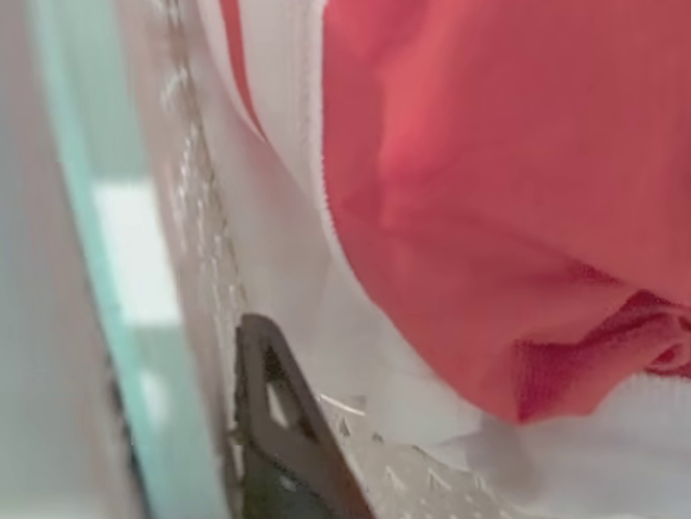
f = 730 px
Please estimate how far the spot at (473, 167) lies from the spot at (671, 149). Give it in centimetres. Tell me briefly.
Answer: The estimated distance from the spot at (671, 149) to the spot at (473, 167) is 4.4 centimetres.
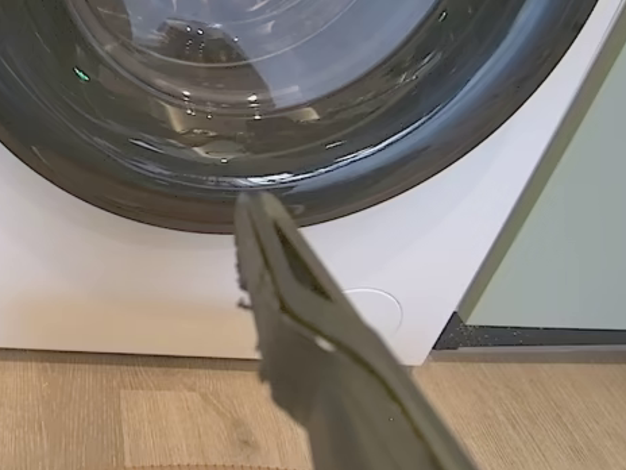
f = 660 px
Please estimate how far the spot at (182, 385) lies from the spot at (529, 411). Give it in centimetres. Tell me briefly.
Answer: The estimated distance from the spot at (529, 411) to the spot at (182, 385) is 40.6 centimetres.
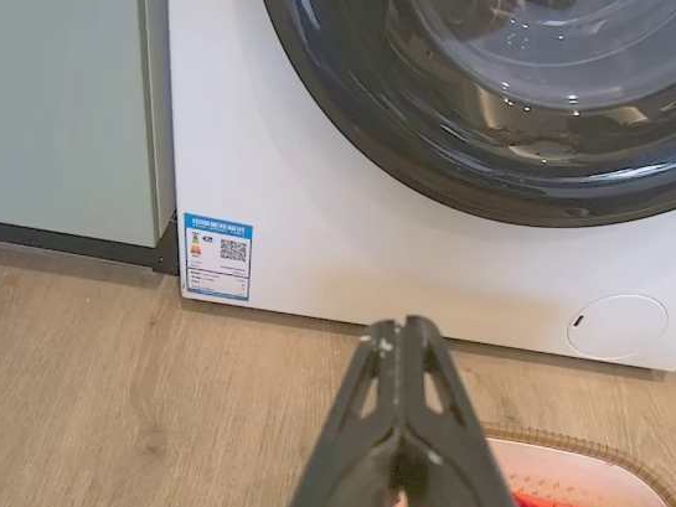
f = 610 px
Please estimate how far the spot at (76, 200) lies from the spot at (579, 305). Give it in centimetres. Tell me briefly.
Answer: The estimated distance from the spot at (579, 305) to the spot at (76, 200) is 53.1 centimetres.
